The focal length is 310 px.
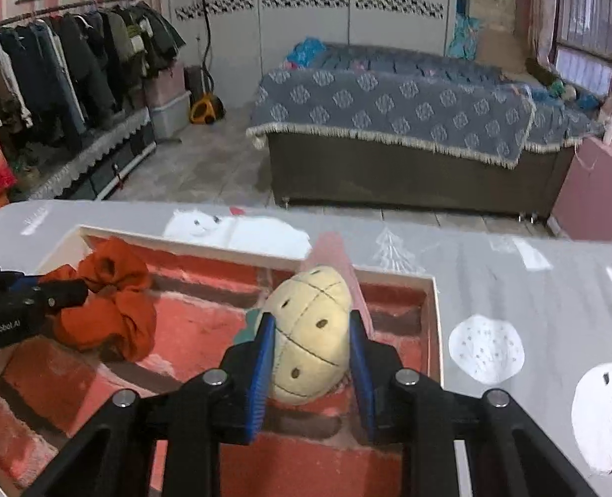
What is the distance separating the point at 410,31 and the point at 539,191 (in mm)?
2184

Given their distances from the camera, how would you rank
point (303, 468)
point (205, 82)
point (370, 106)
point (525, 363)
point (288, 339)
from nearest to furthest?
point (288, 339) → point (303, 468) → point (525, 363) → point (370, 106) → point (205, 82)

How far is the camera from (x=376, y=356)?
3.53 inches

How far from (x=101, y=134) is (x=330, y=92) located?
1552 millimetres

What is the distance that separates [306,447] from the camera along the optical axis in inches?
5.67

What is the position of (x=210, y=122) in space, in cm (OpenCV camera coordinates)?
(-94.6, -123.2, 274.3)

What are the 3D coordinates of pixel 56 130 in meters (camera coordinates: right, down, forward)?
(-1.303, -0.601, 1.111)

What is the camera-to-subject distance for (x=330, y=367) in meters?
0.11

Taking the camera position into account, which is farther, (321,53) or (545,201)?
(321,53)

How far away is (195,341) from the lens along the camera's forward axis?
198 millimetres

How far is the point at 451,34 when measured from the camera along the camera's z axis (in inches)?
91.76

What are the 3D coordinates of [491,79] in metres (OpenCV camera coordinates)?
(1.782, -1.611, 2.222)

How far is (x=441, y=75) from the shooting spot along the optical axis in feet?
6.65

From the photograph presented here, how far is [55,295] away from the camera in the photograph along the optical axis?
0.487ft

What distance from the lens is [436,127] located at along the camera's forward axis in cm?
119.3

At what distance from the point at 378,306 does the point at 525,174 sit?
1578 mm

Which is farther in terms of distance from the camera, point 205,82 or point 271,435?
point 205,82

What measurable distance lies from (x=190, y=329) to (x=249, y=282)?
0.191 ft

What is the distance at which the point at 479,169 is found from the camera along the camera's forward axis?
129.5 cm

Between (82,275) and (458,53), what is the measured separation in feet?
11.49

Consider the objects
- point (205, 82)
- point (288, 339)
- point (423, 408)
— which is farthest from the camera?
point (205, 82)

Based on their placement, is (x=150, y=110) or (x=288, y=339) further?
(x=150, y=110)

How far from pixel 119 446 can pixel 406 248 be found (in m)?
0.26
